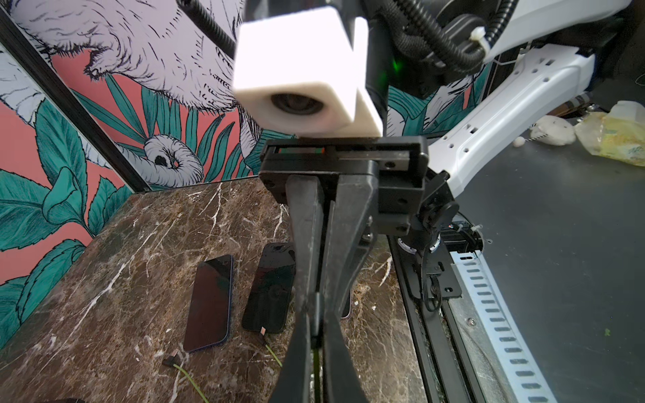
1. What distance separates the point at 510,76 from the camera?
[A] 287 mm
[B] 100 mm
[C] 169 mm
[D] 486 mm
[A]
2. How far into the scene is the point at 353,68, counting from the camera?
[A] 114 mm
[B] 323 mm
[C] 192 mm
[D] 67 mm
[D]
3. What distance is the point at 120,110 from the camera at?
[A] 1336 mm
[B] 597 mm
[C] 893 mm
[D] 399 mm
[B]
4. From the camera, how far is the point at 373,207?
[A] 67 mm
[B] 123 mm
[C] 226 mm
[B]
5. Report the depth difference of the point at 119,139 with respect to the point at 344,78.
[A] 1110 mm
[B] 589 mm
[B]
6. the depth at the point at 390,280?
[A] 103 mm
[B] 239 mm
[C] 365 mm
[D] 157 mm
[C]
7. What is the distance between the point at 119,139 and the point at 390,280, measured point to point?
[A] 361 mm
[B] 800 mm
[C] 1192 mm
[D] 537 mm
[B]
